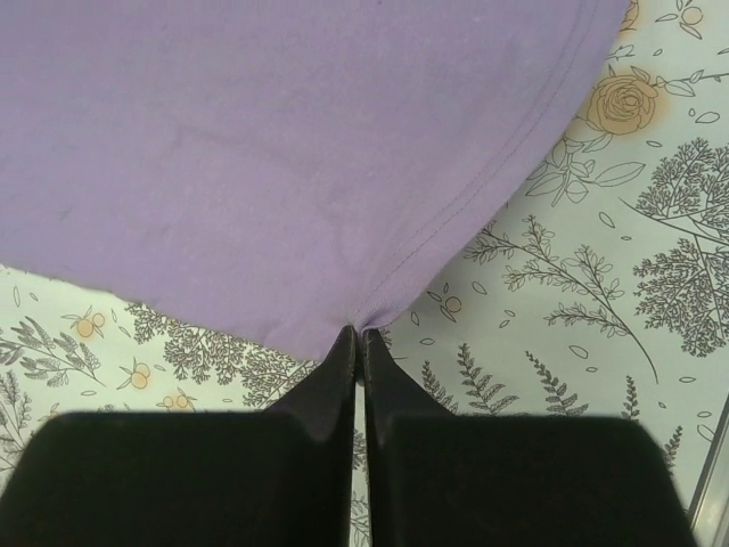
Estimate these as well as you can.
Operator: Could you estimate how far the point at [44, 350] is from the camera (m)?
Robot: ~0.270 metres
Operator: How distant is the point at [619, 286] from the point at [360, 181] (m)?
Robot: ~0.127 metres
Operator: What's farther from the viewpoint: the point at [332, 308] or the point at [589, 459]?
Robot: The point at [332, 308]
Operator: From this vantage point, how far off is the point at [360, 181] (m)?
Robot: ~0.222 metres
